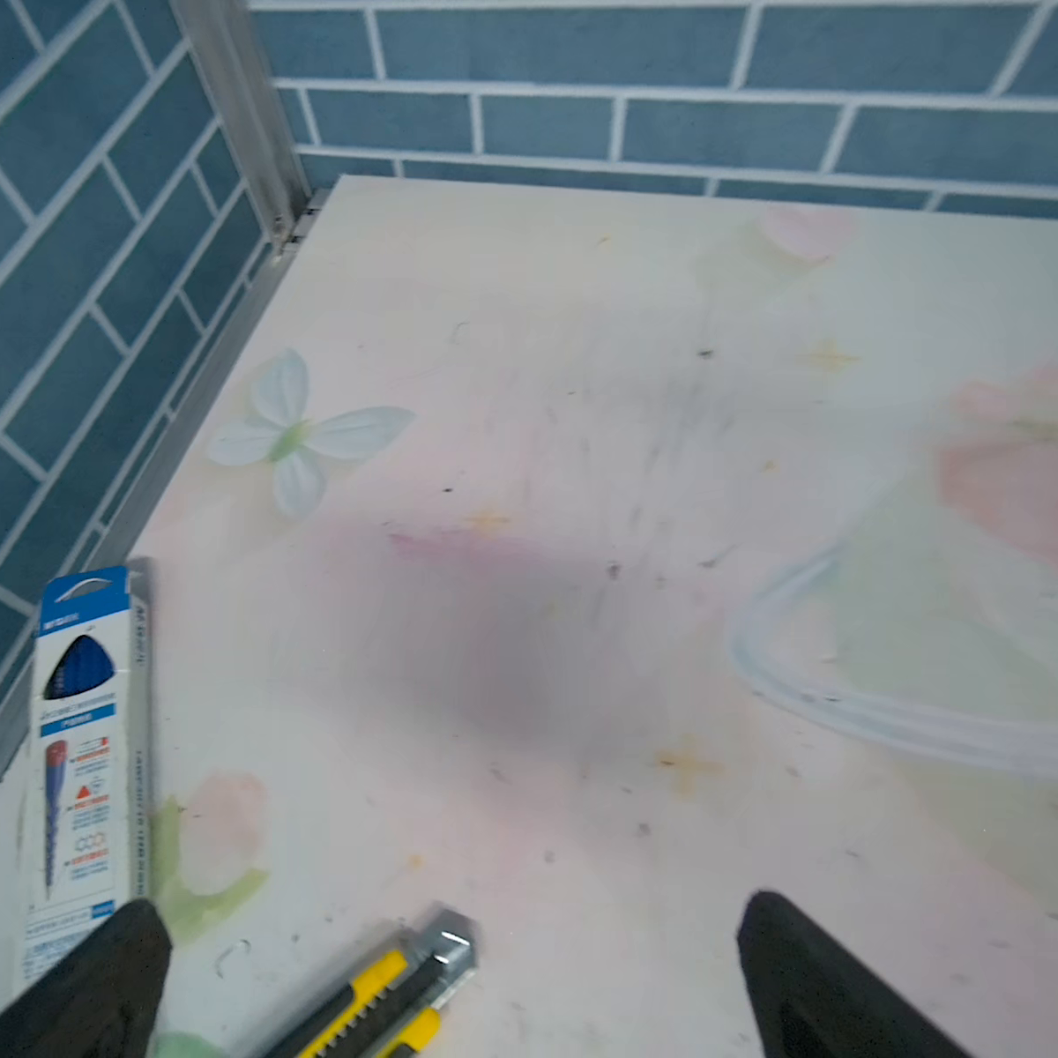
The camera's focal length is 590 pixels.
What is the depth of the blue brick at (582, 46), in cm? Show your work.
Real size ≈ 21.3 cm
Edges: (383, 46), (736, 46)
Size in the image = 736 − 383 = 353 px
Distance = focal length × real size ÷ size in the image = 590 × 21.3 ÷ 353 = 35.6 cm
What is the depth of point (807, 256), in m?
0.348
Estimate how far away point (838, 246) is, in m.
0.348
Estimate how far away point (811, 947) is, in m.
0.077
